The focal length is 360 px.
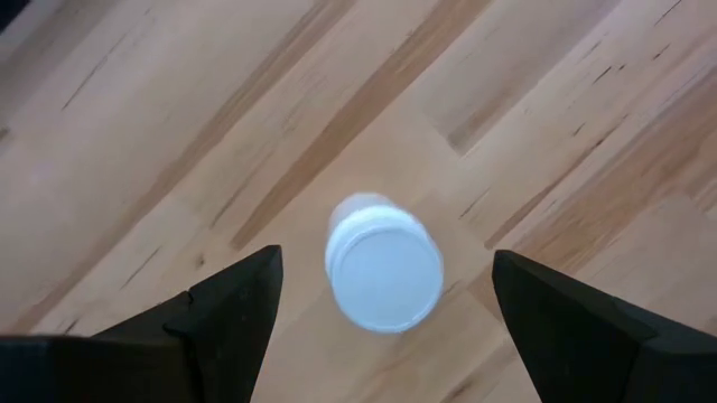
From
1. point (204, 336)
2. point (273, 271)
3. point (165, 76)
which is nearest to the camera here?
point (204, 336)

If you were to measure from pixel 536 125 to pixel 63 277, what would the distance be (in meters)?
0.25

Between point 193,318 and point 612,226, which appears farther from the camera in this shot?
point 612,226

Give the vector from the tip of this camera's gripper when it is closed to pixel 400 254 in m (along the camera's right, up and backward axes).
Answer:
(0.002, 0.004, -0.003)

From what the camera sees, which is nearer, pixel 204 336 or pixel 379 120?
pixel 204 336

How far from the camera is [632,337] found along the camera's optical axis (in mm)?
60

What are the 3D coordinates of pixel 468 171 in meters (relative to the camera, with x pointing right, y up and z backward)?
(0.055, 0.017, -0.184)

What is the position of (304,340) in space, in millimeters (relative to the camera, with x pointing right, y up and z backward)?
(-30, -71, -189)

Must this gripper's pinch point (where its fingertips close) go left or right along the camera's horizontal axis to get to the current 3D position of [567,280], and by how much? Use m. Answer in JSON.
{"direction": "right", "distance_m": 0.038}

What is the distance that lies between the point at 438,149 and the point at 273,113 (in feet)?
0.27

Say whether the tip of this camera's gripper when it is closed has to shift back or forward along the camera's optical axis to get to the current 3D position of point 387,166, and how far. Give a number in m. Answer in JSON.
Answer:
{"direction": "forward", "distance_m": 0.071}

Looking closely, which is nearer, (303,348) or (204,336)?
(204,336)

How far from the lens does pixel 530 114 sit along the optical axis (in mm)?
183

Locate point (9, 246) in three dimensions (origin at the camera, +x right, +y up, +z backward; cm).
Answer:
(-16.7, -2.0, -17.1)

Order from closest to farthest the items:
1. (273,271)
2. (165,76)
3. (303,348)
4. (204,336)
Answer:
(204,336)
(273,271)
(165,76)
(303,348)

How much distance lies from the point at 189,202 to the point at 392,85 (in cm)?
11.3

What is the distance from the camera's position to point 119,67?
16.4 cm

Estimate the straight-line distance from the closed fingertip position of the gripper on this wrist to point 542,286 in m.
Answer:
0.04

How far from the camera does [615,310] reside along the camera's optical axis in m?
0.07

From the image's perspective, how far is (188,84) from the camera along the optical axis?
0.550 ft

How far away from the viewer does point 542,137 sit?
0.607ft

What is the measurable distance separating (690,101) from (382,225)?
0.636 ft

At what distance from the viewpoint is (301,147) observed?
0.18m

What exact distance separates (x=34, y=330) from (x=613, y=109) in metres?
0.31

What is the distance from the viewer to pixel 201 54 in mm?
167

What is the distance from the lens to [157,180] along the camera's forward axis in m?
0.17

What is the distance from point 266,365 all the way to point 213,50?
0.16 m
